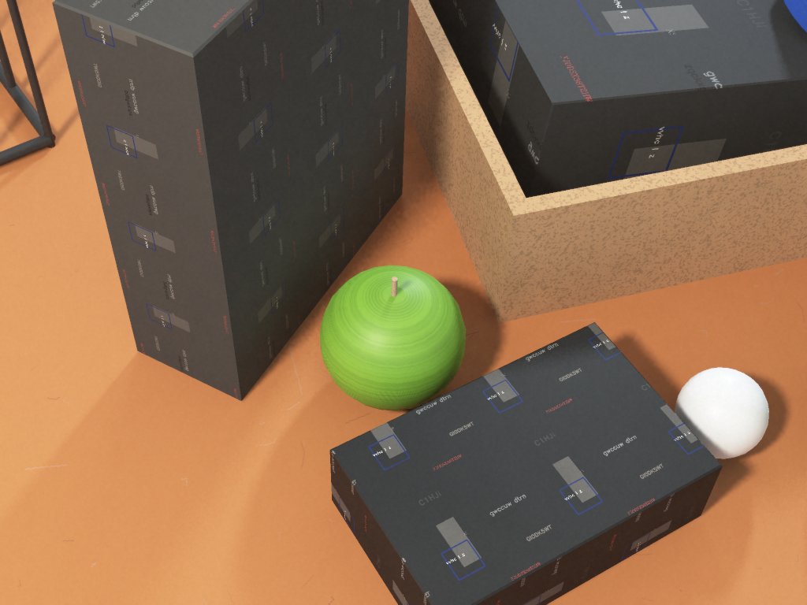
<question>Calculate the distance from the box @ (522, 479) to the ball @ (723, 411). Tell me briefly.</question>
<answer>Around 9.6 cm, point to point.</answer>
<question>How much distance separates the camera from the box @ (522, 479)? Tell me briefly.</question>
<answer>About 46.7 cm.</answer>
<question>Depth of the ball @ (723, 411) from the viewer? Tell me briefly.</question>
<answer>49.7 cm, roughly.</answer>
